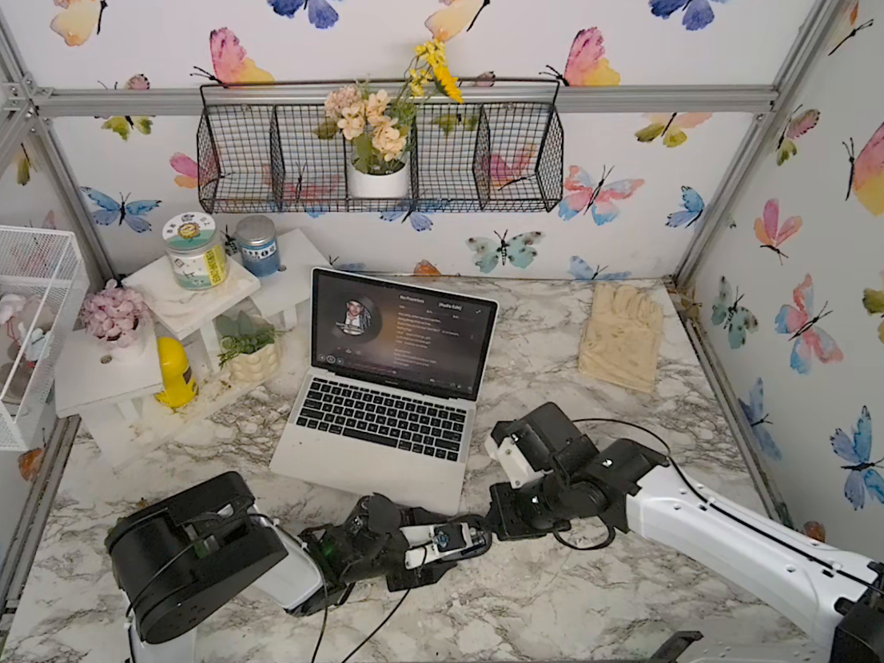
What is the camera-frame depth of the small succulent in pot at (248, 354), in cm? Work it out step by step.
Real size ≈ 10.7 cm
Edge pixels: (217, 354), (280, 354)
Size in pixels = 280 − 217 = 63 px
Focal length ≈ 600 px
Depth = focal length × real size ÷ size in pixels = 600 × 10.7 ÷ 63 = 101.9 cm
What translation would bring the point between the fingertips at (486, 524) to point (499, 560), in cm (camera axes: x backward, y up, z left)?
-5.2, -6.9, -3.0
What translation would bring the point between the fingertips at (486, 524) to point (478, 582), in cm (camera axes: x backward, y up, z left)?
-3.1, -9.3, 0.5
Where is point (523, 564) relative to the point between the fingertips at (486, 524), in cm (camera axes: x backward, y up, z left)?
-5.0, -7.4, -6.5
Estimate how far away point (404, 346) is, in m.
1.01
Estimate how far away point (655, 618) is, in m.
0.83
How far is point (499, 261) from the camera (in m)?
1.24
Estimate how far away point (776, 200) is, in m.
1.00
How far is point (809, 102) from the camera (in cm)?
92.9
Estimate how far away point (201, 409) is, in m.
1.03
